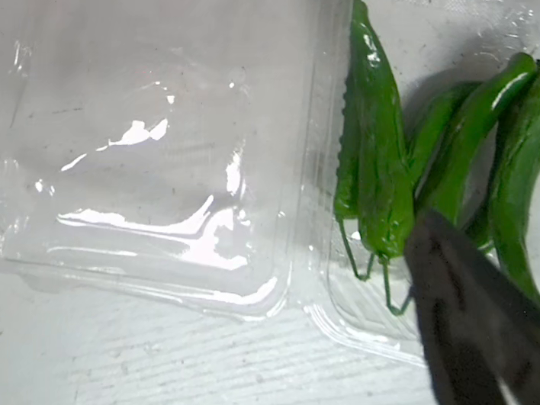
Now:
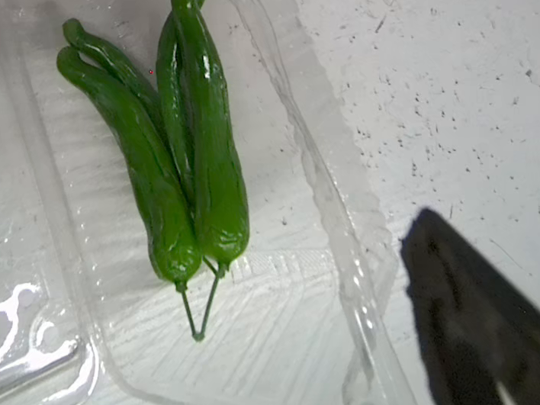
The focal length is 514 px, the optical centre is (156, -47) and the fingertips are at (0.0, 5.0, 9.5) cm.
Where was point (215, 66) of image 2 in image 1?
[382, 64]
